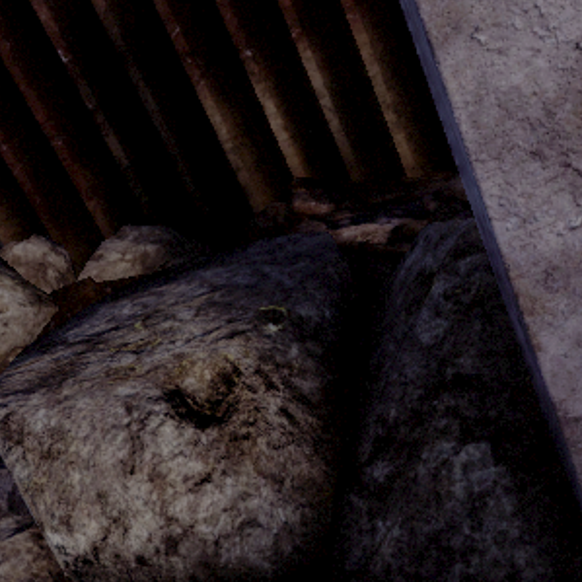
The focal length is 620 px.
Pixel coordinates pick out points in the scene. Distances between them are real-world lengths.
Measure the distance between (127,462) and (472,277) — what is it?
1.56 m

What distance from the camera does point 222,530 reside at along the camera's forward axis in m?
2.42

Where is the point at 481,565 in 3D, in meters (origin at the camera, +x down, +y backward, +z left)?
(1.01, -2.17, -0.70)

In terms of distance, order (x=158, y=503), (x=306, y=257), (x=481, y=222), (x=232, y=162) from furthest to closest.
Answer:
(x=232, y=162)
(x=306, y=257)
(x=158, y=503)
(x=481, y=222)

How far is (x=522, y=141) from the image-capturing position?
3.97 ft

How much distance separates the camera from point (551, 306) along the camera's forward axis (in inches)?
51.7

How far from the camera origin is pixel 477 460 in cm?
229

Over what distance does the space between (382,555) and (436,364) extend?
2.54ft

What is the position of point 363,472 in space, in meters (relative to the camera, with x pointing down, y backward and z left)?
(0.76, -2.56, -0.31)

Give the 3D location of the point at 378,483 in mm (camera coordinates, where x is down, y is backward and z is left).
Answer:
(788, -2473, -365)

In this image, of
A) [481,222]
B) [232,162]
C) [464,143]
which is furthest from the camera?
[232,162]

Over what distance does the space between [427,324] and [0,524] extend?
83.7 inches

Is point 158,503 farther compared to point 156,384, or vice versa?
point 156,384

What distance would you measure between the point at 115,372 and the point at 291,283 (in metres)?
1.18

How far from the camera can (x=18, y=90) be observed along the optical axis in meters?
6.16

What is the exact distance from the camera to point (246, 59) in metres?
5.72

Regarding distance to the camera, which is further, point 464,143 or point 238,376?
point 238,376

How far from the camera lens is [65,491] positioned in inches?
98.5

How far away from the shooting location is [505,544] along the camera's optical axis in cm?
217

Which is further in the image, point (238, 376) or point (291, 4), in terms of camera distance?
point (291, 4)

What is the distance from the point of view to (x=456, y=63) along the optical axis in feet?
3.89

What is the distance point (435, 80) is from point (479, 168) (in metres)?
0.29

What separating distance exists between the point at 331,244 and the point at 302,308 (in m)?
0.98
